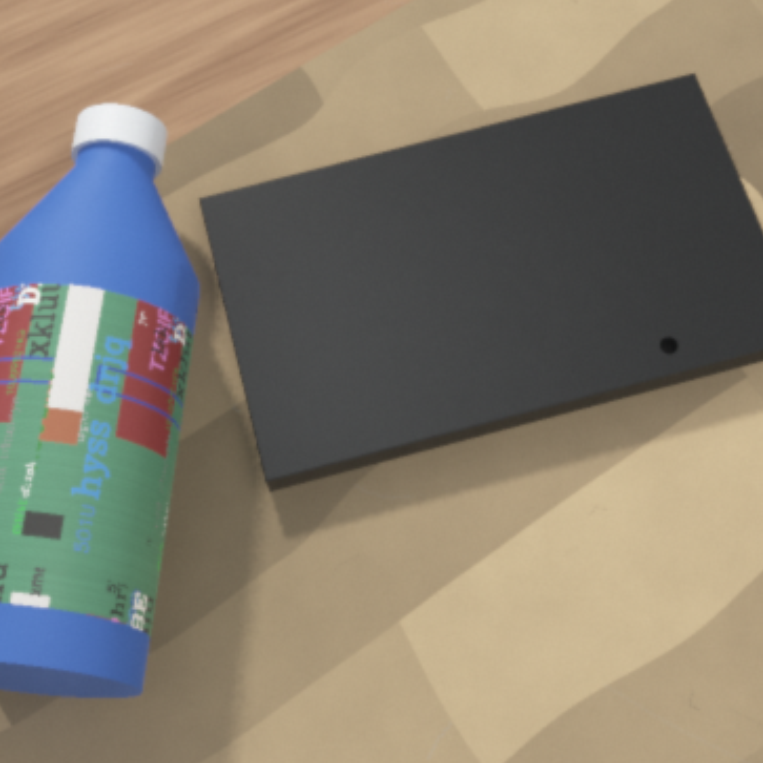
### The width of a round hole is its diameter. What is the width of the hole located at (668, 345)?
6 millimeters

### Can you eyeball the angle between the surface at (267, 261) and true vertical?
90 degrees

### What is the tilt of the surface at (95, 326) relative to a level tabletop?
21 degrees

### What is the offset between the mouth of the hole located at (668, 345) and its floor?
8 millimeters

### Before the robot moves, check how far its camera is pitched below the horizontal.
70 degrees

